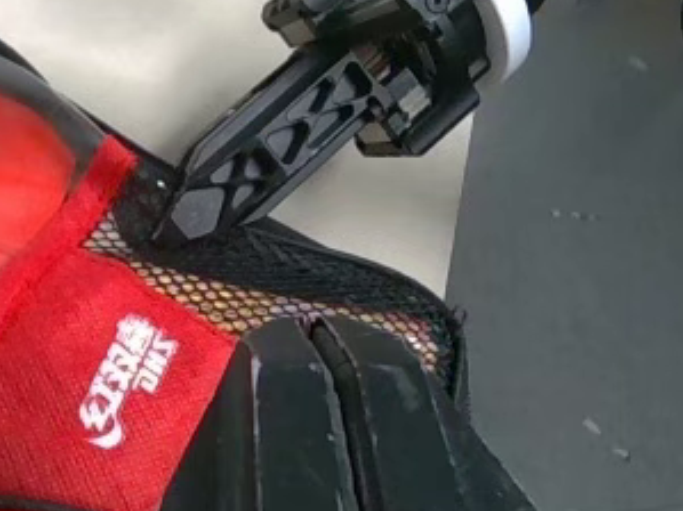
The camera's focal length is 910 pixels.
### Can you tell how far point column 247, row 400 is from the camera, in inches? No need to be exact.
3 inches

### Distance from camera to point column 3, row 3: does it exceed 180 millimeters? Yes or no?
yes

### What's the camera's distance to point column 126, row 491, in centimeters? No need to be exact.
19 centimeters

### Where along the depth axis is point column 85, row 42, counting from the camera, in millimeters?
314 millimeters

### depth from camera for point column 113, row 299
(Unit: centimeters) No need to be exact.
22 centimeters

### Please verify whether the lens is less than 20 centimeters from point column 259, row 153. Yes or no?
no

